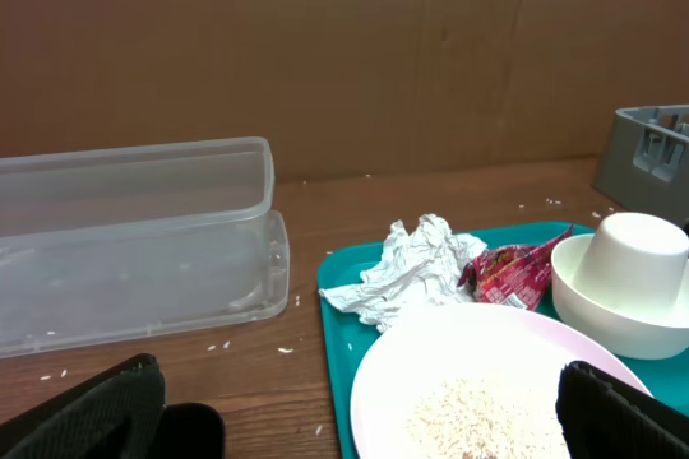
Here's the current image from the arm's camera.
Tapping the plate at (461, 339) on its left edge sends it which way, away from the centre or toward the centre of the image? Away from the centre
If the image were flipped top to bottom before planning, on which side, right or left, would the plate at (461, 339) appear? Right
A hand reaching in from which edge of the photo is more likely to knock the teal tray at (685, 380), right or left? Right
